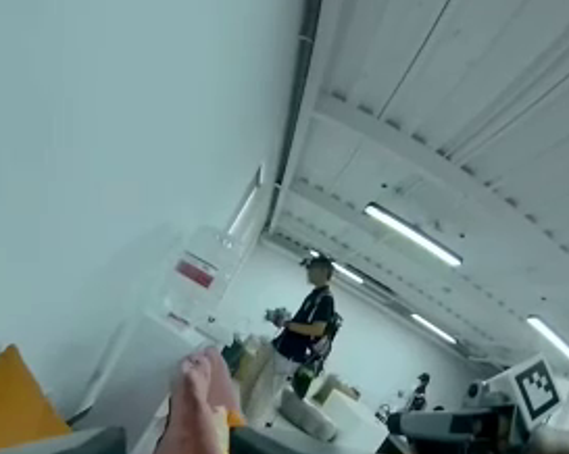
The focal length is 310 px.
> Does the point at <26, 15> lie beyond 0.1 m of the camera?
yes
> Estimate the distance between the camera and the point at <440, 330>.
5.63 m
> Estimate the camera's range to the point at <13, 332>.
0.53 m
